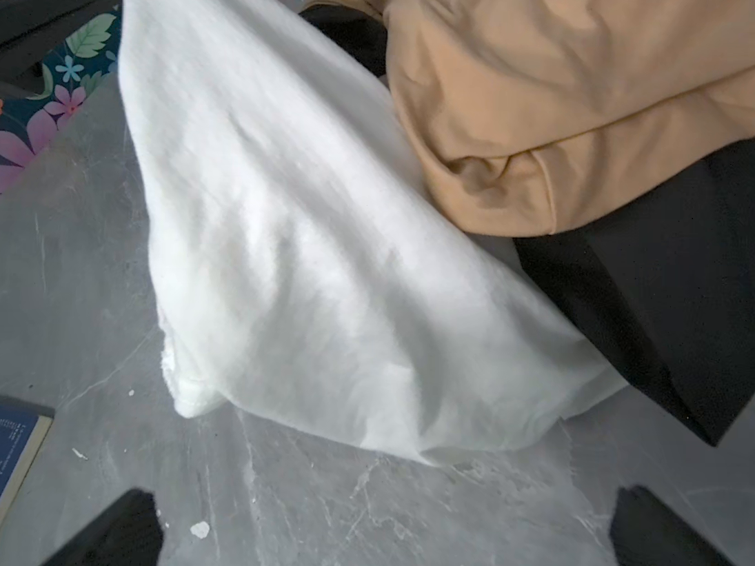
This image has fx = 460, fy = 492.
Q1. Farther from the gripper's fingertips: the white cloth at (340,318) or the tan cloth at (616,42)?
A1. The tan cloth.

Q2. Would the black garment at (694,278) come within reach after the fingertips travel 0.42 m straight toward it? Reply YES or NO.
A2. YES.

